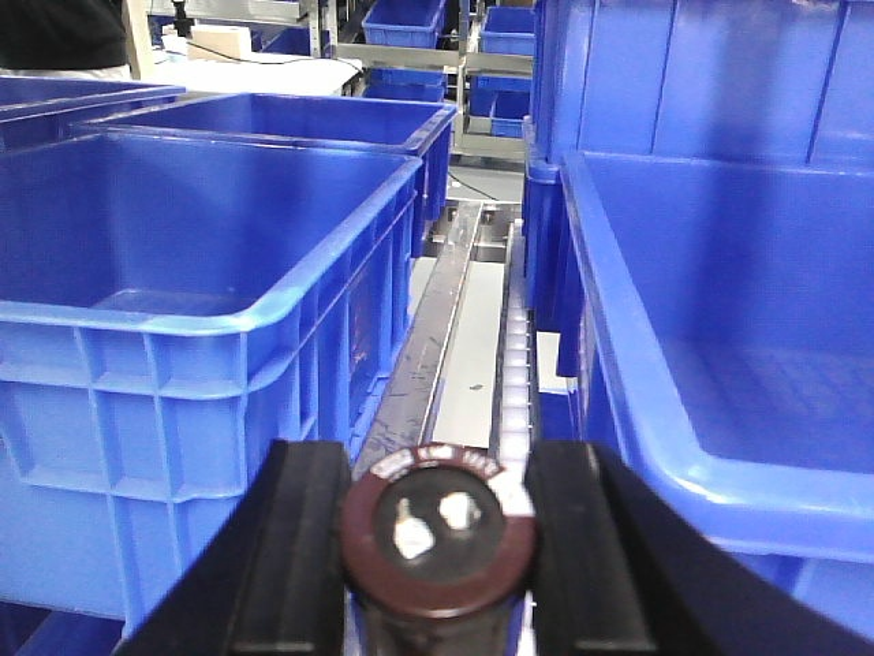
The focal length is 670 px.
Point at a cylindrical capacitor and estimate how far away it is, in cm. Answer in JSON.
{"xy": [439, 529], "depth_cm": 9.0}
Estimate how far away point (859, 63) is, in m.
0.53
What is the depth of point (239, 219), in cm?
63.9
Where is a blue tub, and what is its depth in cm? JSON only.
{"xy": [727, 274], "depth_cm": 58.1}
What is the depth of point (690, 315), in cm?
59.8
